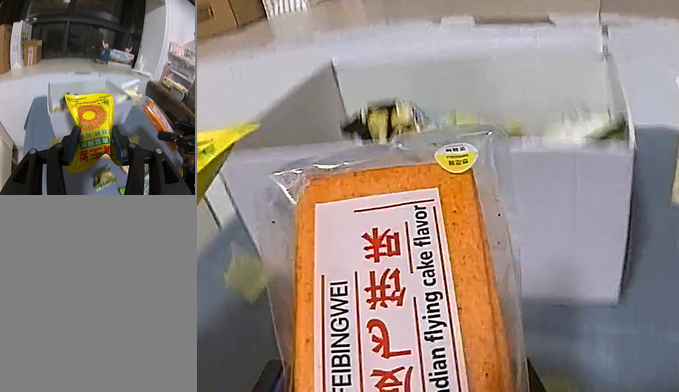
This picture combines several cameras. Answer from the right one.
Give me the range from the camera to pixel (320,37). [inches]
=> 22.7 in
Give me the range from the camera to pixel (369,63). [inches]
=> 18.2 in
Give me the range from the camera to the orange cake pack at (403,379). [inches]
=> 3.7 in
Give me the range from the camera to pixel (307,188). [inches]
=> 5.2 in
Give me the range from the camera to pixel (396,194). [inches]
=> 5.0 in
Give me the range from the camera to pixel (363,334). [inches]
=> 3.9 in
